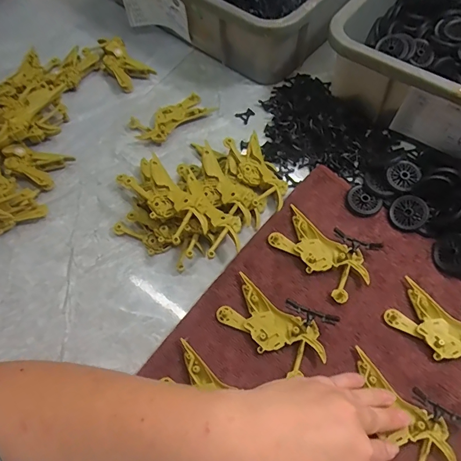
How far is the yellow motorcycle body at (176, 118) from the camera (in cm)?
48.6
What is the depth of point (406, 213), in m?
0.402
